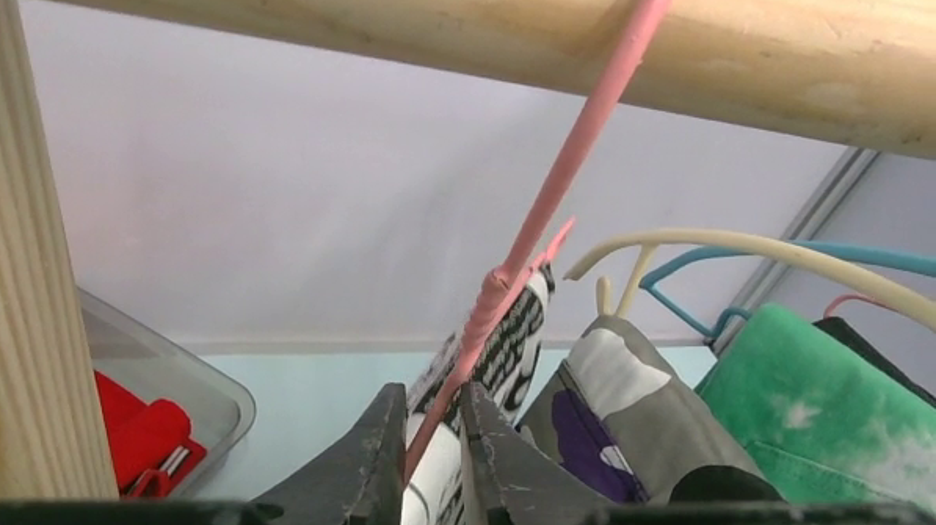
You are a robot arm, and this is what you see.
Q: How far are the pincers' tips from the wooden post @ (18, 427)? Round it.
A: 8 centimeters.
Q: Is the green garment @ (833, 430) positioned less than 10 centimeters from the arm's fingertips? Yes or no?
A: No.
